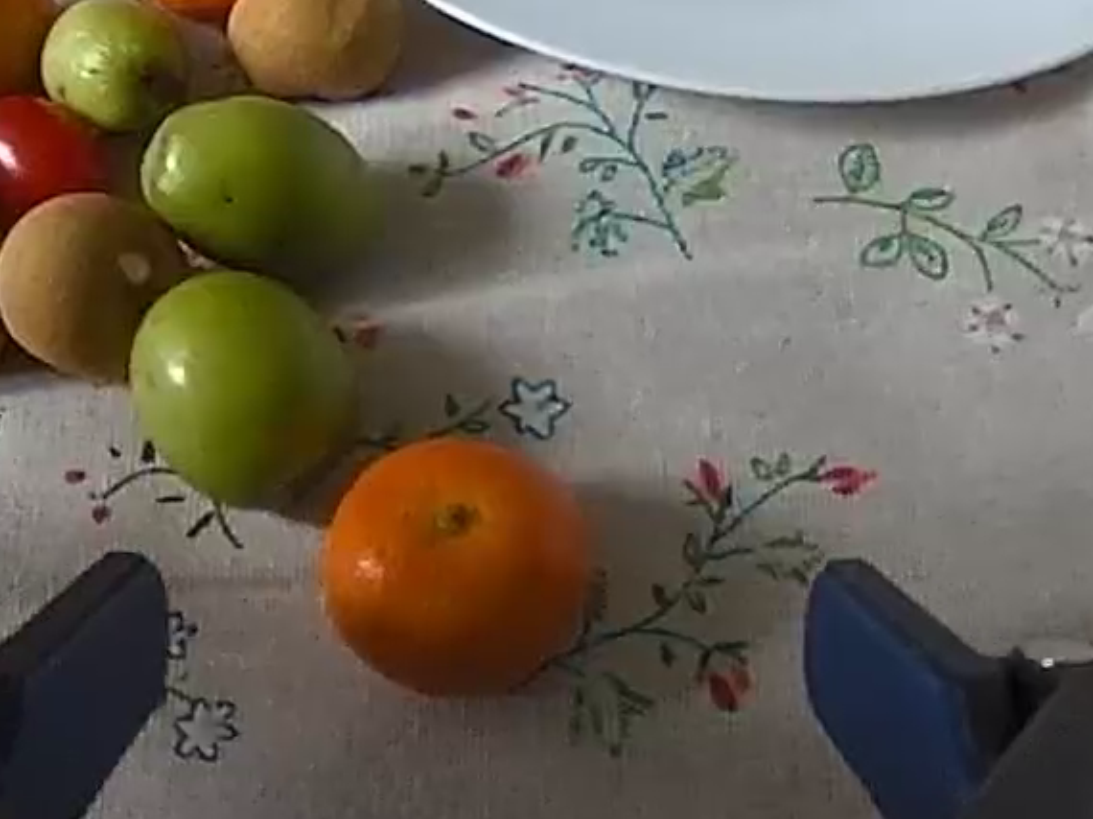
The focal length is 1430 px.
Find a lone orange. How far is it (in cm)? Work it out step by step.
Location: (457, 564)
Edges: (317, 565), (595, 565)
Apparent size = 595 − 317 = 278 px
True size ≈ 3.4 cm
Depth = focal length × true size / apparent size = 1430 × 3.4 / 278 = 17.5 cm
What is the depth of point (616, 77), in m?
0.236
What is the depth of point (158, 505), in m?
0.198
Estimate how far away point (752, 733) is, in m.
0.170
